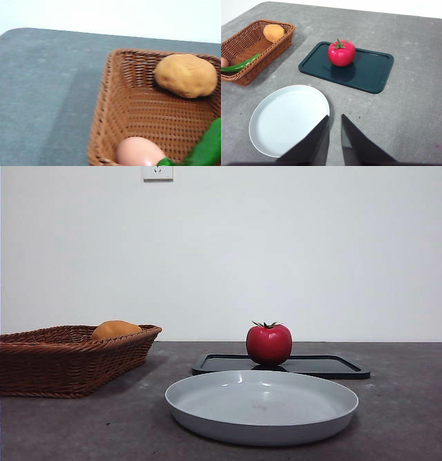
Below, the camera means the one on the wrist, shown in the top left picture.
### the orange rounded fruit seen at (x=186, y=75), width
[A] 63 mm [B] 97 mm
[A]

### So which is further, the green pepper seen at (x=209, y=146) or the orange rounded fruit seen at (x=186, y=75)?
[A] the orange rounded fruit [B] the green pepper
[A]

### The orange rounded fruit seen at (x=186, y=75): how long?
[A] 59 mm [B] 37 mm [C] 145 mm [D] 92 mm
[D]

